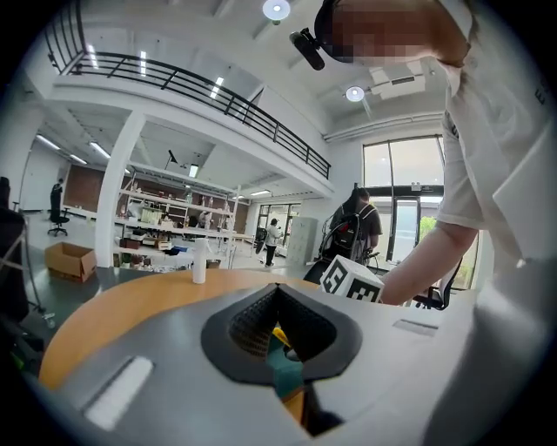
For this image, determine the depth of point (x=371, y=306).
around 4.1 in
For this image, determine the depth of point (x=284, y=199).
around 233.4 in
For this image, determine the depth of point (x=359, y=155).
around 152.1 in
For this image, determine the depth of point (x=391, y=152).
around 126.1 in
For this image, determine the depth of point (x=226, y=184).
around 194.9 in
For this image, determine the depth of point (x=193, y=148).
around 101.3 in
